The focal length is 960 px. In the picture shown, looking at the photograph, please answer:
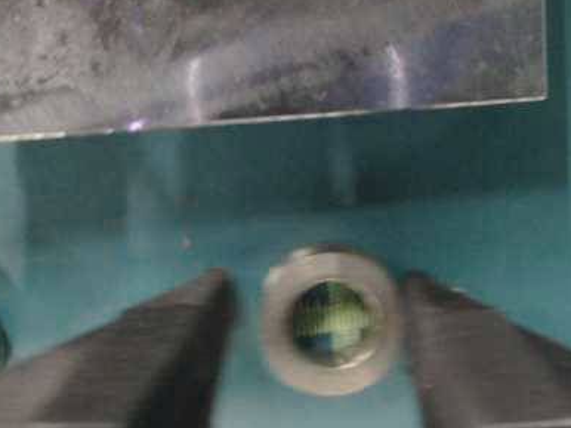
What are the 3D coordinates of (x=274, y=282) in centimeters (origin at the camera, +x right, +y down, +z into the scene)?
(-0.2, 1.2, 16.8)

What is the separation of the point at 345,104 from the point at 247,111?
0.56 inches

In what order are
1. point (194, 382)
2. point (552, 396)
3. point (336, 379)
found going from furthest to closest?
point (336, 379), point (194, 382), point (552, 396)

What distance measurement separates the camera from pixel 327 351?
0.172 m

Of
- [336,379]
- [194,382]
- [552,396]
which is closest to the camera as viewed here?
[552,396]

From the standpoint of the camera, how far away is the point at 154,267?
17.0 centimetres

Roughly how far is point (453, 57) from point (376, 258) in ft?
0.141

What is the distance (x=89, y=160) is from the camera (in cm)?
16.8

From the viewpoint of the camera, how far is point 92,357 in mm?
111

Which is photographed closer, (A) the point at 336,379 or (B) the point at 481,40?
(B) the point at 481,40

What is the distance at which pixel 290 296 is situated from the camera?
166 millimetres

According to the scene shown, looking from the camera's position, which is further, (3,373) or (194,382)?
(194,382)

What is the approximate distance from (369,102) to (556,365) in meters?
0.052

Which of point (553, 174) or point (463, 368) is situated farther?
point (553, 174)

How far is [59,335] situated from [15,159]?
1.25 inches

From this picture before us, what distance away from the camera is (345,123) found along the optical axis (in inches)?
6.57

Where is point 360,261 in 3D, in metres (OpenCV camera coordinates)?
(0.013, 0.008, 0.165)

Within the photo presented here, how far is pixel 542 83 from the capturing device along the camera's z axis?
142mm

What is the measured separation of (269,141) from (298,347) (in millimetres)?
36

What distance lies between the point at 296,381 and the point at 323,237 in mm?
26

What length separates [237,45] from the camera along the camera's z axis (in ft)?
0.460

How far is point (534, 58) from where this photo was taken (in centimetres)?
14.1

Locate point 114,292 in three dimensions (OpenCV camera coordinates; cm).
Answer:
(-3.0, 1.4, 17.1)
